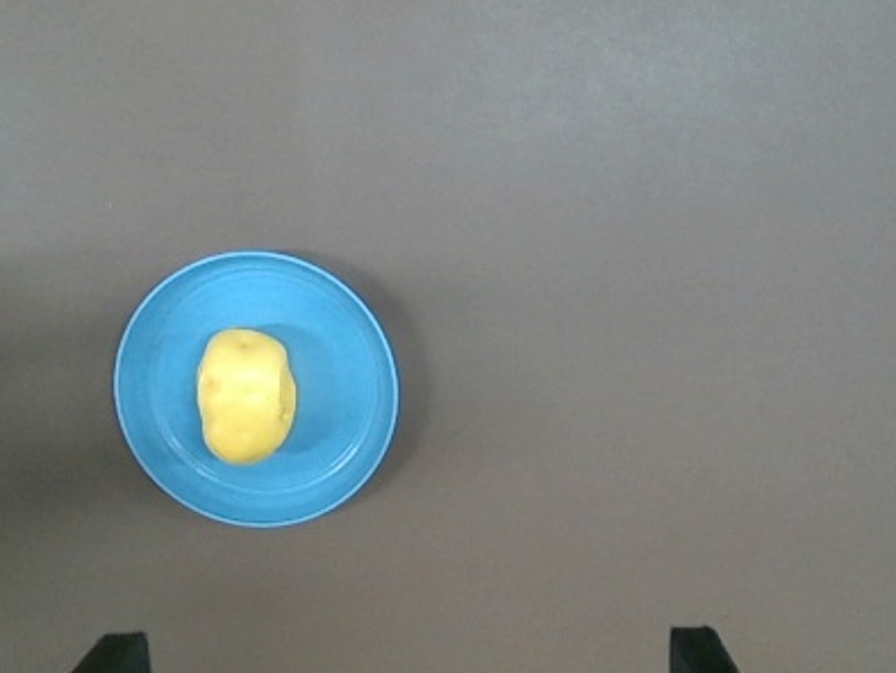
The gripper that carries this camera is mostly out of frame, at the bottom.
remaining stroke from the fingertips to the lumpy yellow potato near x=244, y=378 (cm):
42
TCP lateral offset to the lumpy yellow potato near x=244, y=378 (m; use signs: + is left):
+0.13
